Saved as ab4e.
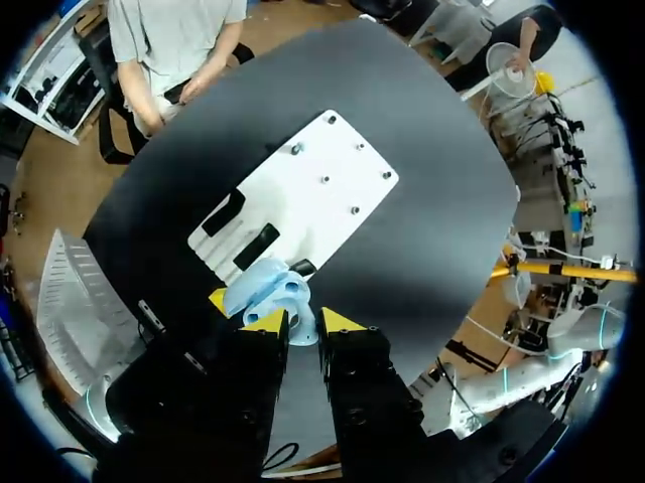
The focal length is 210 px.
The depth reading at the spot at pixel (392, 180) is 31.3 centimeters.
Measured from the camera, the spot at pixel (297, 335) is 11.1 centimeters away.
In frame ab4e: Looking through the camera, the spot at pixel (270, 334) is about 8.6 centimeters away.
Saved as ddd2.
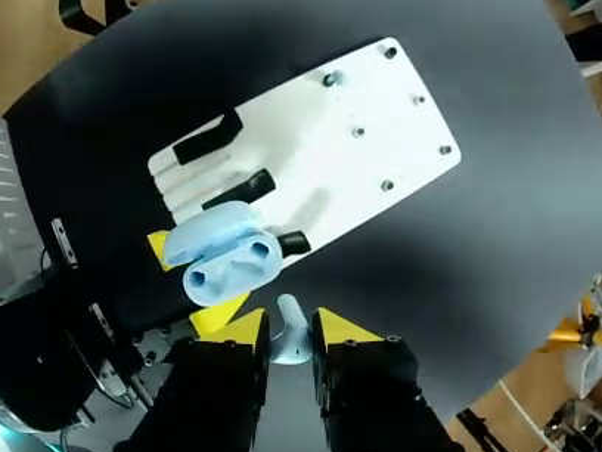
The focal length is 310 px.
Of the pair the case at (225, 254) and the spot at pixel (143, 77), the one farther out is the spot at pixel (143, 77).
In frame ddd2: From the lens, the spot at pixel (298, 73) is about 29.4 centimeters away.
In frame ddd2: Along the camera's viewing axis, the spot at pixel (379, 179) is 30.3 centimeters out.
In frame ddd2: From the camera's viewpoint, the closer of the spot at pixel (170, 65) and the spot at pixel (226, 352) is the spot at pixel (226, 352).
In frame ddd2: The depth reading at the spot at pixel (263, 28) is 28.6 centimeters.
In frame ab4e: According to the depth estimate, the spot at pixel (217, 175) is 27.8 centimeters from the camera.
